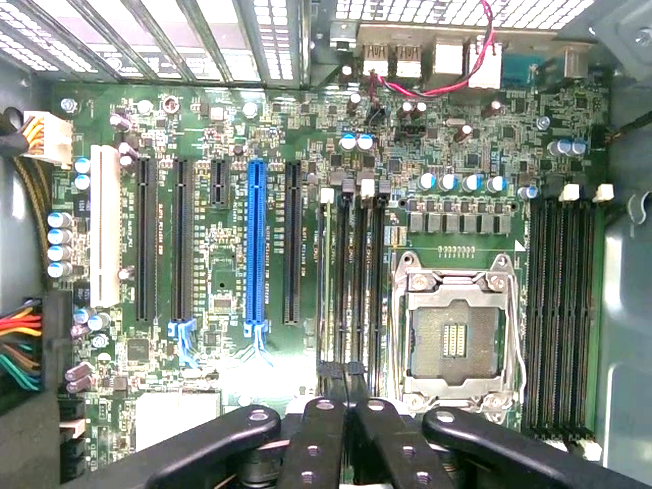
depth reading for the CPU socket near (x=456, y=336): 23.7 centimetres
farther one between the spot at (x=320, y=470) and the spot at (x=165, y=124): The spot at (x=165, y=124)
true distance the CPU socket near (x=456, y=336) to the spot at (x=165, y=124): 20.9 centimetres
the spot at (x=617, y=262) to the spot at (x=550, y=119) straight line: 9.5 centimetres
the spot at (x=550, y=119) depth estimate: 23.8 centimetres
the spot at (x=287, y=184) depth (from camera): 22.4 centimetres
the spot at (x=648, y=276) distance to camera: 21.7 centimetres
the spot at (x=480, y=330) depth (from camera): 23.7 centimetres
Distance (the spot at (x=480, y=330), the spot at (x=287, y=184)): 14.1 centimetres
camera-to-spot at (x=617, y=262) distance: 23.8 centimetres
